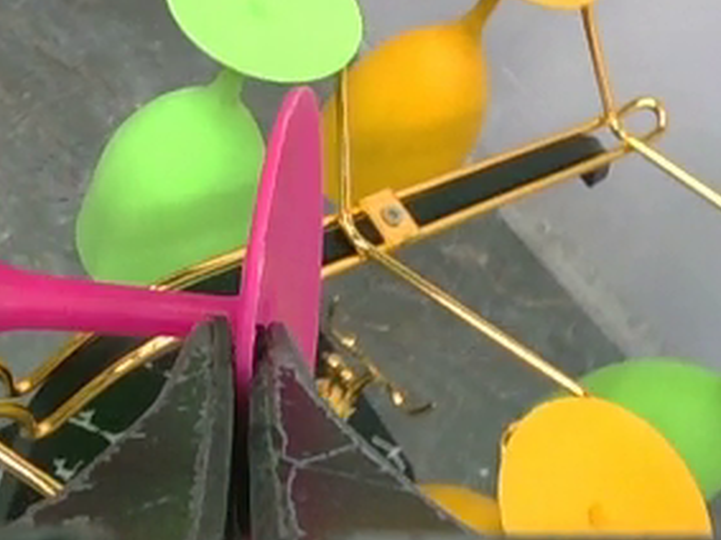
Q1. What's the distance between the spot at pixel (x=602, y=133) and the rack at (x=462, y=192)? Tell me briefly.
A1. Around 0.127 m.

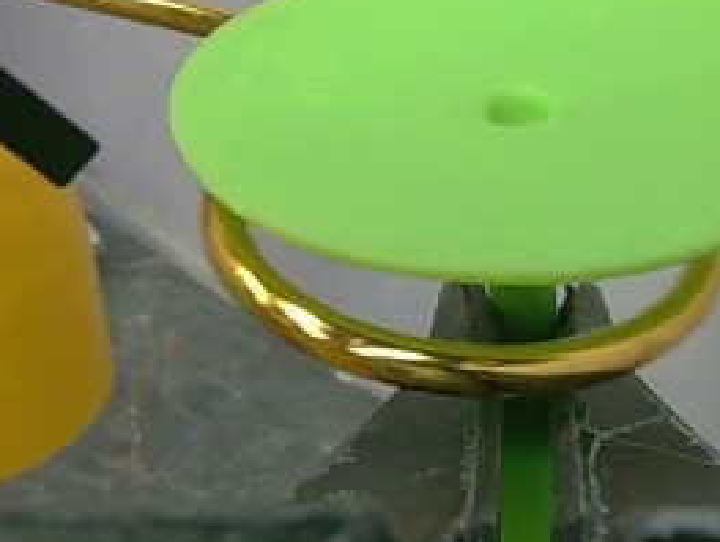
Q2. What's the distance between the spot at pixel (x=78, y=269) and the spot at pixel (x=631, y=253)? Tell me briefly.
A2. Around 0.222 m.

